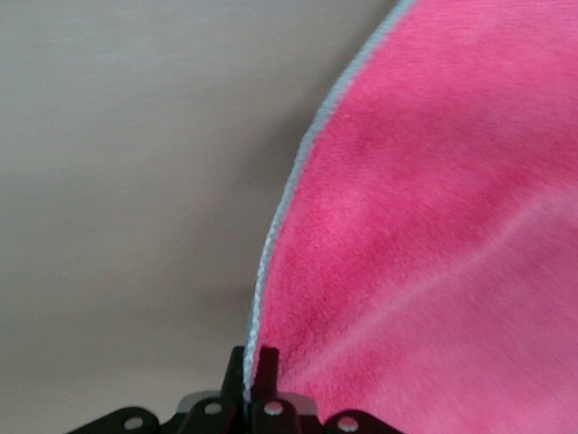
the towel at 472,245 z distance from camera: 20.5 cm
